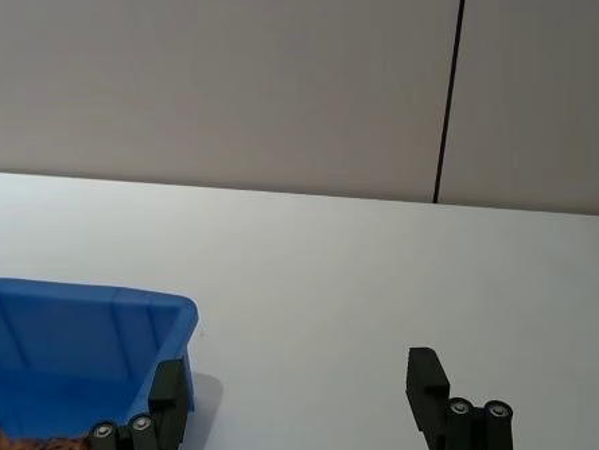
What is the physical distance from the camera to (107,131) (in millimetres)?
550

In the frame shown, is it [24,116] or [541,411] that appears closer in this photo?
[541,411]

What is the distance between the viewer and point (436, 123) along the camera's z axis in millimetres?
488

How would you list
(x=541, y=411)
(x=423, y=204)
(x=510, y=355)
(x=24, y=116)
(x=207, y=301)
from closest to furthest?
(x=541, y=411)
(x=510, y=355)
(x=207, y=301)
(x=423, y=204)
(x=24, y=116)

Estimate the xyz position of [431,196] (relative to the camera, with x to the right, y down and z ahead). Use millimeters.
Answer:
(129, -28, 526)

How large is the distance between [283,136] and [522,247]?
24.1 cm

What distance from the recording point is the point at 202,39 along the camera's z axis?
1.596ft

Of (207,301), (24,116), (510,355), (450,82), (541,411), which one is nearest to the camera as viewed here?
(541,411)

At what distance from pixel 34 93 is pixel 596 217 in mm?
557

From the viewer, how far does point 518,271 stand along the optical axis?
0.427 metres

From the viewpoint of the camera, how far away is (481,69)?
1.495ft

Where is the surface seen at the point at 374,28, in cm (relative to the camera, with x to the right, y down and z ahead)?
(6.4, -16.7, 45.6)

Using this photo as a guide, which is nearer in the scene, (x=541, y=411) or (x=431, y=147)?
(x=541, y=411)

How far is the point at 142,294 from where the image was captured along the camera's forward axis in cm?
30.4

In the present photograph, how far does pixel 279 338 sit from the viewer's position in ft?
1.220

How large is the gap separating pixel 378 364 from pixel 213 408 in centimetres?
11.2

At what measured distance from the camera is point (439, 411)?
151 mm

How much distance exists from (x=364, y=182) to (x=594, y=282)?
22.1 centimetres

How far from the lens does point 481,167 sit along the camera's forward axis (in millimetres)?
502

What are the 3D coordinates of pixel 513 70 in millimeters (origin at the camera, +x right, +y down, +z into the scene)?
(179, -129, 450)

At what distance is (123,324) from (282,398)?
0.351 feet

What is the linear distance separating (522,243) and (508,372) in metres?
0.148
